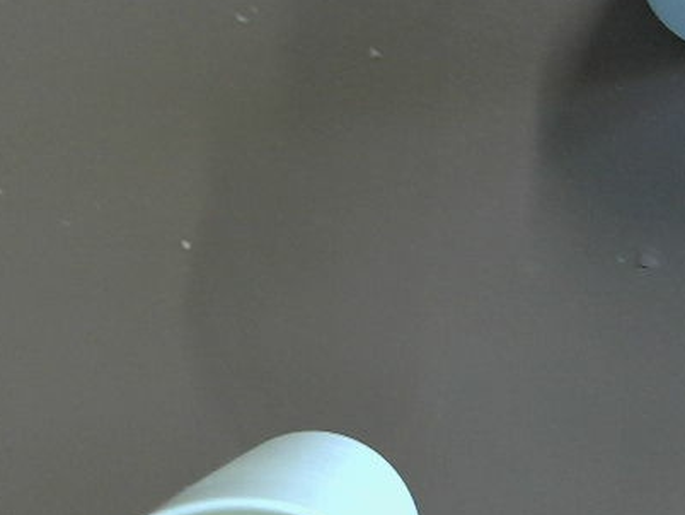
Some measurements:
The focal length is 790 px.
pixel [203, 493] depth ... 17.5 cm
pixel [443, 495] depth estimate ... 25.3 cm
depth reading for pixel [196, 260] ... 26.8 cm
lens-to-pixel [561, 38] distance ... 24.0 cm
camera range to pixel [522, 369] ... 24.6 cm
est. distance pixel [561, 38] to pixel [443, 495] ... 14.8 cm
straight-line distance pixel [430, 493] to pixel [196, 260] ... 10.8 cm
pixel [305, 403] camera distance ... 26.2 cm
